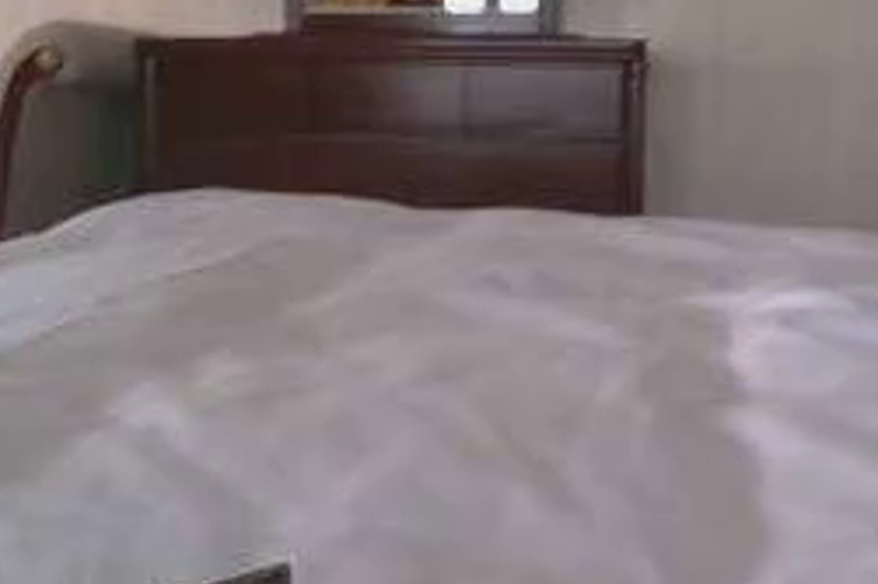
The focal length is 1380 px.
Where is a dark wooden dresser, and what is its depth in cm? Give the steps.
Position in the image: (414, 120)
Opposite edges: (146, 111), (643, 127)
Size in the image = √((643 − 146)² + (127 − 111)²) = 497 px
True size ≈ 113.9 cm
Distance from the camera = focal length × true size / size in the image = 1380 × 113.9 / 497 = 316.3 cm
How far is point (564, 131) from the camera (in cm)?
306.7
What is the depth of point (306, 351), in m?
0.756
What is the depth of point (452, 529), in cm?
49.1
